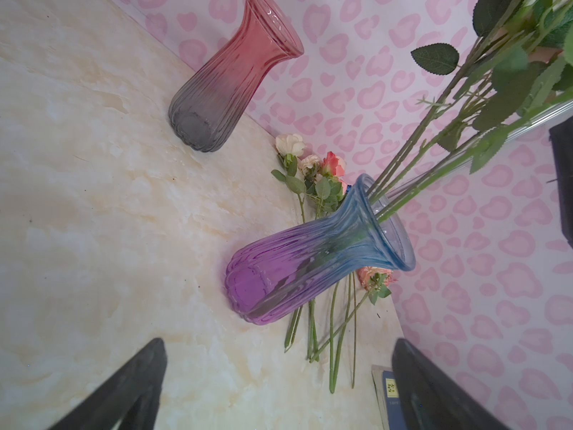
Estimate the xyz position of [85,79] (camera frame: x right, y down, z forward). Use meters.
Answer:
(-0.266, -0.168, 0.307)

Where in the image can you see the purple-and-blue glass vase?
(314, 256)

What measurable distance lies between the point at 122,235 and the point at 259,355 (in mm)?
222

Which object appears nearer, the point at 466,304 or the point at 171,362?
the point at 171,362

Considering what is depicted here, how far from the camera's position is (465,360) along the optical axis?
0.670 m

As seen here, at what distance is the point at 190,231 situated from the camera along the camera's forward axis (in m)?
0.327

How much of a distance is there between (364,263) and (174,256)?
0.223 meters

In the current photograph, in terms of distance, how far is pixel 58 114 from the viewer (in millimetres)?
262

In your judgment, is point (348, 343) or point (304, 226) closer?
point (304, 226)

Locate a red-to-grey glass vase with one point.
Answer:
[229,85]

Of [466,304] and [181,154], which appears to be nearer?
[181,154]

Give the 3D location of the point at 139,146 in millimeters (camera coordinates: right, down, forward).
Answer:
(-204, -88, 324)

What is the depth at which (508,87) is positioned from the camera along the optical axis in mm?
249

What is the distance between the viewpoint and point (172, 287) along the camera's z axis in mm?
276

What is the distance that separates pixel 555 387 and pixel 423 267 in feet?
1.163

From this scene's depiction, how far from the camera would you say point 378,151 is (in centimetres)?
79.6

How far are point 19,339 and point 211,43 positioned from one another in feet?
1.797

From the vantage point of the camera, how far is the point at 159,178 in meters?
0.326

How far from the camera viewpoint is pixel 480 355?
25.77 inches
